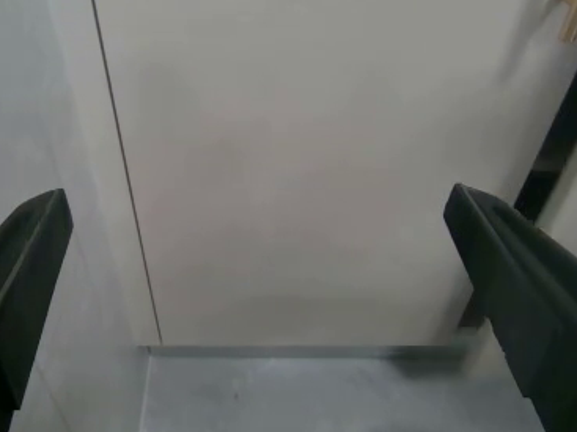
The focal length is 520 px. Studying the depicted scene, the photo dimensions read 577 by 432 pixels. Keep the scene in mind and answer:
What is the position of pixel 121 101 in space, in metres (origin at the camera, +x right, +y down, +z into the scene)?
(-0.158, -0.108, 0.467)

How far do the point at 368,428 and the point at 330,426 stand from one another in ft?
0.167

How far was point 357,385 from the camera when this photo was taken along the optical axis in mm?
741

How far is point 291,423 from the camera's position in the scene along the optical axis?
69.3 centimetres

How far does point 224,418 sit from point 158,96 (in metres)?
0.451

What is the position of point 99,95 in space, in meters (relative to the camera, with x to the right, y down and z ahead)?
(-0.177, -0.114, 0.461)

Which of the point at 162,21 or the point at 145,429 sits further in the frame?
the point at 145,429

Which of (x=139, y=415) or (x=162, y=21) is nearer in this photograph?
(x=162, y=21)

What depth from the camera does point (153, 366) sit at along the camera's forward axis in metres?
0.724

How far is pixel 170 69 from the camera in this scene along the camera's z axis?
1.483 feet

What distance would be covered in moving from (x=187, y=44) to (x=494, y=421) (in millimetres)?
636

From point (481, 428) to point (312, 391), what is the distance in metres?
0.232

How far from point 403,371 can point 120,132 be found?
1.745 feet

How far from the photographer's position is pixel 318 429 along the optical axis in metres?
0.693

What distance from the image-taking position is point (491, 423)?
72.6 centimetres

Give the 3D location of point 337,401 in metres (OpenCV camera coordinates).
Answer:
(0.066, 0.260, 0.721)

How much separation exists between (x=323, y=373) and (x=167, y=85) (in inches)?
18.76

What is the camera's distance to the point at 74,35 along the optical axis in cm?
42.4

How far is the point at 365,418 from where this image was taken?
71.0 cm

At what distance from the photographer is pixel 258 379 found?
28.71 inches
